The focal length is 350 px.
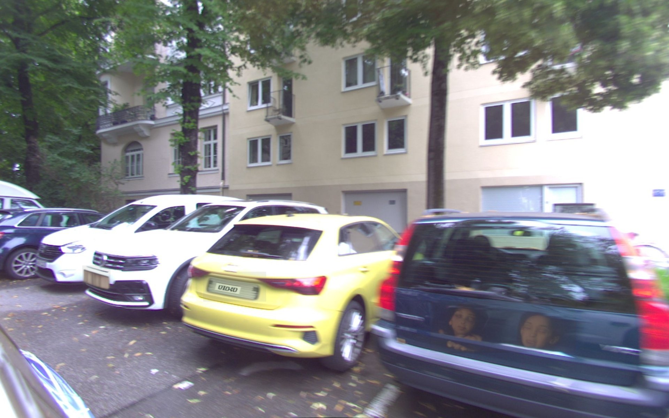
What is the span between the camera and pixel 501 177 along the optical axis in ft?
38.1

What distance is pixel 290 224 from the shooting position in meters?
3.45

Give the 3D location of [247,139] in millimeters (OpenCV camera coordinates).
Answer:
(-4119, -3371, 17519)

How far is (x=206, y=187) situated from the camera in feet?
62.6

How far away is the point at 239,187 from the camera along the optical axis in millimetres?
17782

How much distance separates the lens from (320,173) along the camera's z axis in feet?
50.1

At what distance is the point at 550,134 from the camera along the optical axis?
434 inches

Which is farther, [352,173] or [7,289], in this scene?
[352,173]

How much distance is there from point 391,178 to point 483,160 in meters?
3.34

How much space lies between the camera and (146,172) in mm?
22159

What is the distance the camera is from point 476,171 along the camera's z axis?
1206 cm

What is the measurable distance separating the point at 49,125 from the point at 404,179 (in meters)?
27.1

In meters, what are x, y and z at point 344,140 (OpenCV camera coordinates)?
(0.65, -2.79, 14.75)

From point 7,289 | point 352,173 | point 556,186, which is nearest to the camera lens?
point 7,289

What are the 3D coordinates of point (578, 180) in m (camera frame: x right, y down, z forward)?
(7.57, -0.81, 10.55)

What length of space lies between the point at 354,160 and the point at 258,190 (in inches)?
213

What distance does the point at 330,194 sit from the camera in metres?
15.0

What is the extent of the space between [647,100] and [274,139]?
1346 centimetres

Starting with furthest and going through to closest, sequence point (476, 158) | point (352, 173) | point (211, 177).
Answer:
point (211, 177) → point (352, 173) → point (476, 158)

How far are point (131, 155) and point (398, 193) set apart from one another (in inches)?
751

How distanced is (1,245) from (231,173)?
1177 cm

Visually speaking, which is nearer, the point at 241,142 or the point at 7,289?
the point at 7,289
